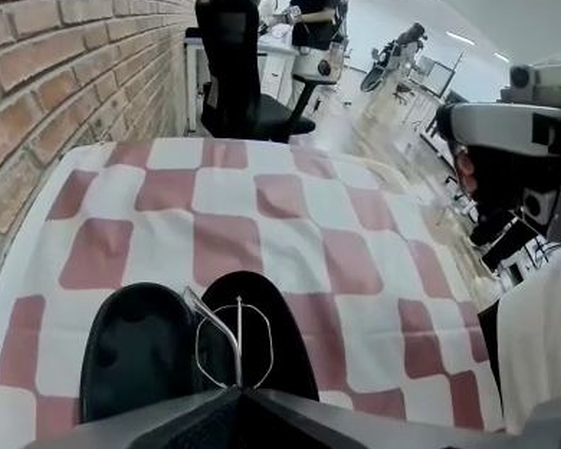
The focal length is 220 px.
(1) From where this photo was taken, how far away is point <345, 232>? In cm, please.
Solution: Approximately 26.1 cm.
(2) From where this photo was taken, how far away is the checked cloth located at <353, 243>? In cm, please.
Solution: Approximately 25.2 cm.
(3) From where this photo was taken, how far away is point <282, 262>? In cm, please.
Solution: Approximately 20.7 cm.
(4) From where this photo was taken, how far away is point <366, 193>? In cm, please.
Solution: Approximately 33.2 cm.
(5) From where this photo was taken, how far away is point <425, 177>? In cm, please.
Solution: Approximately 245.6 cm.
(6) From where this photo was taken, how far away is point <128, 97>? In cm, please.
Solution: Approximately 50.8 cm.
